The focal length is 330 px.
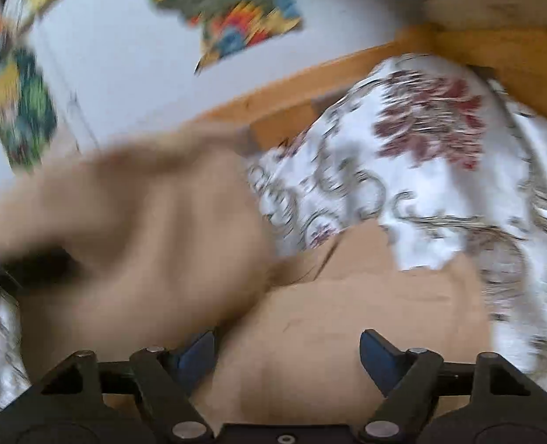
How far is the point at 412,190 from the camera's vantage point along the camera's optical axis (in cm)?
31.9

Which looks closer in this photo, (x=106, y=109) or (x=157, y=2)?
(x=157, y=2)

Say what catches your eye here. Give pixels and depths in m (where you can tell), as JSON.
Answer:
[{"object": "garment", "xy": [327, 332]}, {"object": "floral sheet", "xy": [458, 165], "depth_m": 0.304}]

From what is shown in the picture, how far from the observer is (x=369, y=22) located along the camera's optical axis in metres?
0.54

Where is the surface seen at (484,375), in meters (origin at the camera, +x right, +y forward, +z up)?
(0.054, 0.065, -0.038)

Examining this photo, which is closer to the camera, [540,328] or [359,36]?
[540,328]

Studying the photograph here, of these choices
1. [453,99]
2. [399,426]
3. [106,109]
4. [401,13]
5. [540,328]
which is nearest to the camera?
[399,426]

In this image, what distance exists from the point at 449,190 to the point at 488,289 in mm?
129

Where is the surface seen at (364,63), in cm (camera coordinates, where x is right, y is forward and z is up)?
(15.6, 52.0, 28.7)

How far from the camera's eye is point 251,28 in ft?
1.85

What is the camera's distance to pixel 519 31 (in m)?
0.24

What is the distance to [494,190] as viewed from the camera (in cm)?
27.6

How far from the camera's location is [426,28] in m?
0.47

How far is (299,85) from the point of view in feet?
1.80

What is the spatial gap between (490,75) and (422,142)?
0.17 meters

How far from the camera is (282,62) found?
0.59 metres

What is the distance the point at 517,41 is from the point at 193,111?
0.59m

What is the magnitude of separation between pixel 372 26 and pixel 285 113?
256 millimetres
